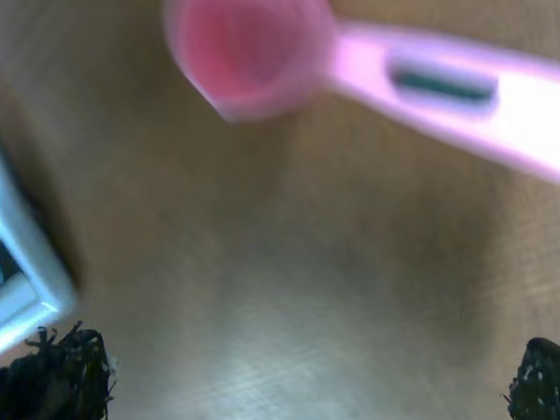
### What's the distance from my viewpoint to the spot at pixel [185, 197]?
174 mm.

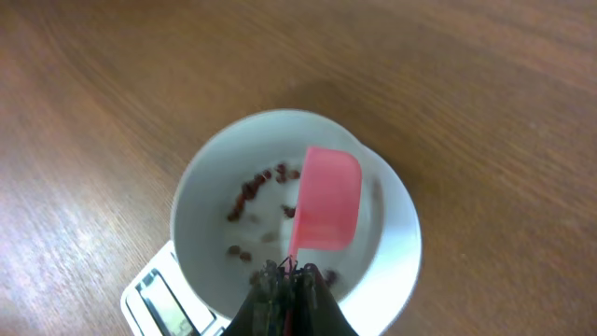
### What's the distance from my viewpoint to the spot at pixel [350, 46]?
306 mm.

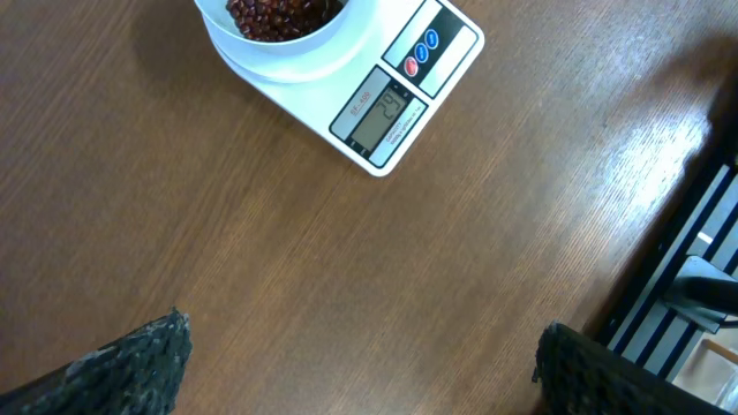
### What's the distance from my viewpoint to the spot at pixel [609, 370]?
72 mm.

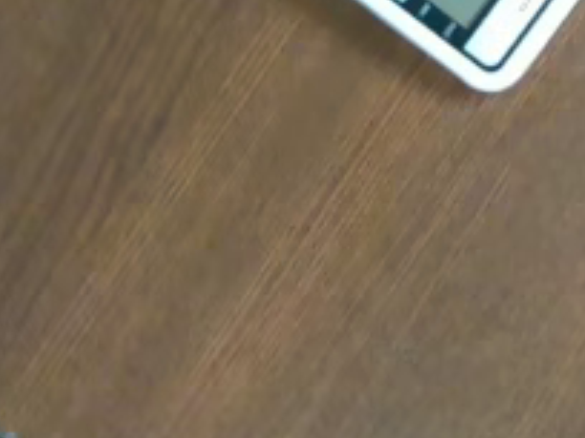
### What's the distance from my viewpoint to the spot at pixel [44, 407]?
350 mm.

